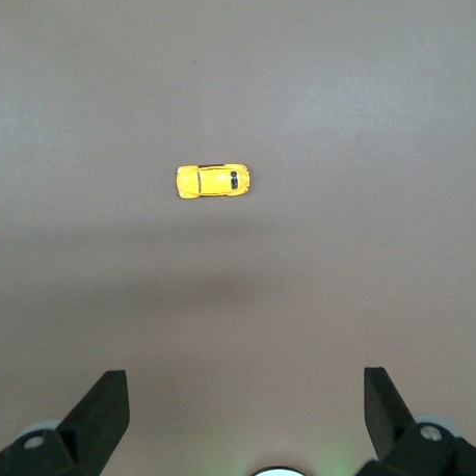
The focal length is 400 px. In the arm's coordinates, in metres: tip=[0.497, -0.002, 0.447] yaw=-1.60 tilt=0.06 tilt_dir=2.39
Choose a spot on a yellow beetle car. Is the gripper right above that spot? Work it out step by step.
Yellow beetle car: at (210, 180)
Going straight down, the gripper lands at: (275, 220)
Offset right in the picture ≈ -0.088 m
Offset up in the picture ≈ 0.062 m
Picture right, in the arm's axes = (cos(yaw), sin(yaw)) = (cos(-1.60), sin(-1.60)) = (-0.029, -1.000)
Picture up, in the arm's axes = (-sin(yaw), cos(yaw)) = (1.000, -0.029)
Move = offset right · picture right + offset up · picture up = -0.088 · (-0.029, -1.000) + 0.062 · (1.000, -0.029) = (0.065, 0.086) m
Goal = tip + move = (0.497, -0.002) + (0.065, 0.086) = (0.562, 0.084) m
Length of the move = √(0.065² + 0.086²) = 0.108 m
Lined up (within 0.02 m)? 0.108 ≥ 0.02, so no
